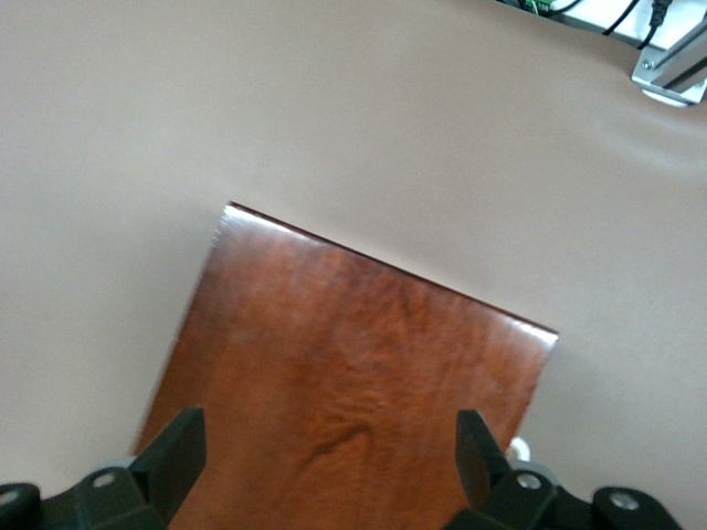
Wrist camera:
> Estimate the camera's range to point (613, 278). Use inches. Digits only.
19.6
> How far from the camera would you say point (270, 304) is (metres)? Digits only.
0.316
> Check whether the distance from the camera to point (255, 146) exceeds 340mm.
Yes.
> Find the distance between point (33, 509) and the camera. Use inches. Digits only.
4.0
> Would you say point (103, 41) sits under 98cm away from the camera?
Yes.
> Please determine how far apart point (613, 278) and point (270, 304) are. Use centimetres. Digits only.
40.6
